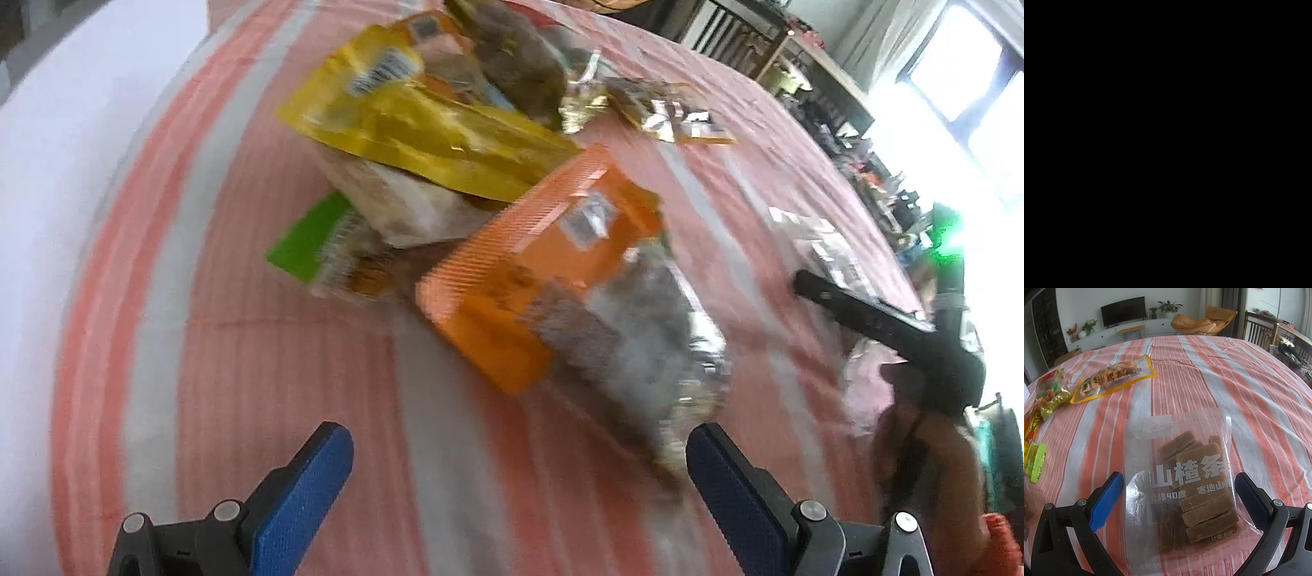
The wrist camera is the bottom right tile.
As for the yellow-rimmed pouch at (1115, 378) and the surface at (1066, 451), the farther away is the yellow-rimmed pouch at (1115, 378).
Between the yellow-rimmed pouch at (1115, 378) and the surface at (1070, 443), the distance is 5 inches.
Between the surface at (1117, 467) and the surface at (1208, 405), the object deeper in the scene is the surface at (1208, 405).
